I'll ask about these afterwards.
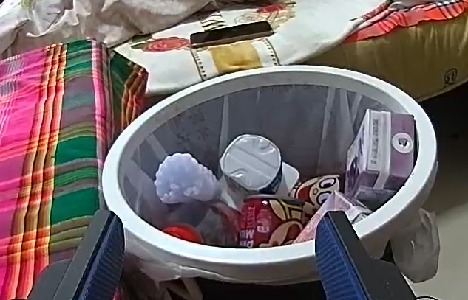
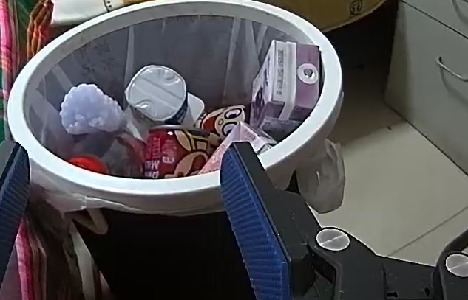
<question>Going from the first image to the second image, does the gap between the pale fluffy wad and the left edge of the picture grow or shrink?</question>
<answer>shrink</answer>
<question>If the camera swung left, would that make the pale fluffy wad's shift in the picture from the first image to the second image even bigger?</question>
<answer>no</answer>
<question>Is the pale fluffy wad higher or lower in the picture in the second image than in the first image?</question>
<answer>higher</answer>
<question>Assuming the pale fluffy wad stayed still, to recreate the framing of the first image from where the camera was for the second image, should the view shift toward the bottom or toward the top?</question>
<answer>toward the top</answer>
